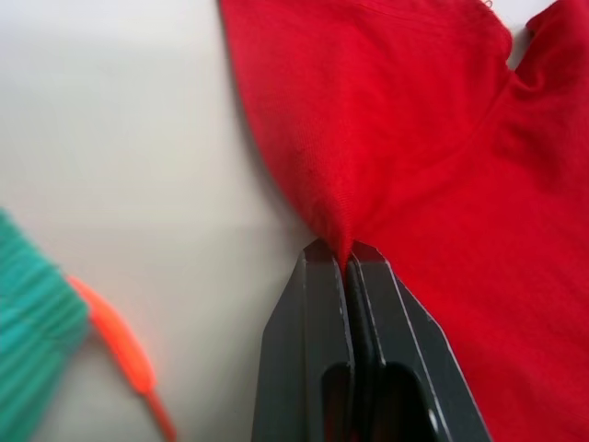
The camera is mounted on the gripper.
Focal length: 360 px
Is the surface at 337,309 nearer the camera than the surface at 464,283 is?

yep

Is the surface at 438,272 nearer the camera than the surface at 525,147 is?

yep

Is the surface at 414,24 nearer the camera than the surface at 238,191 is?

nope

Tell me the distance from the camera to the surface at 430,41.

roughly 15.7 centimetres

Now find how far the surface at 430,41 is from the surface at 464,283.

roughly 11.1 centimetres

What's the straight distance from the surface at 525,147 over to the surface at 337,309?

roughly 12.1 centimetres

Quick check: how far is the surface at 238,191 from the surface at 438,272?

roughly 6.2 centimetres

